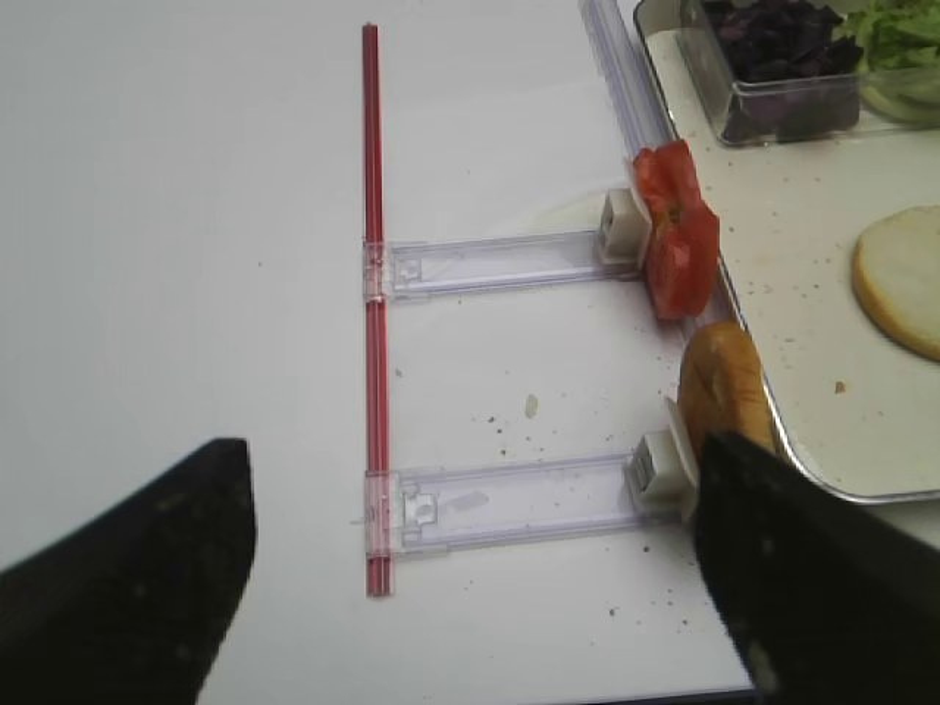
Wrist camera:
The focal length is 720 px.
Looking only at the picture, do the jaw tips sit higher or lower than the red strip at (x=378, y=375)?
Lower.
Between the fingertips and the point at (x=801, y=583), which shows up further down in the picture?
The point at (x=801, y=583).
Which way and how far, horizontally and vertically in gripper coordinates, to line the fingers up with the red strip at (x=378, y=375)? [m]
0.047 meters left; 0.093 meters down.
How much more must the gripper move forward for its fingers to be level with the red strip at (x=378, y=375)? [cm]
23.3 centimeters.
